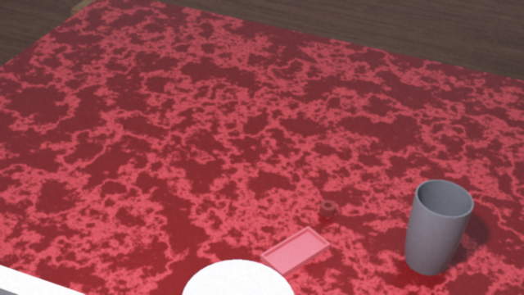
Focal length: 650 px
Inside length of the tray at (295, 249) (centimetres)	10 cm
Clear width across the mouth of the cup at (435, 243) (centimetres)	8 cm
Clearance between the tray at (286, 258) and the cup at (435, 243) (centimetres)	11 cm
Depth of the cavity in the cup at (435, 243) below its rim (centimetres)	12 cm
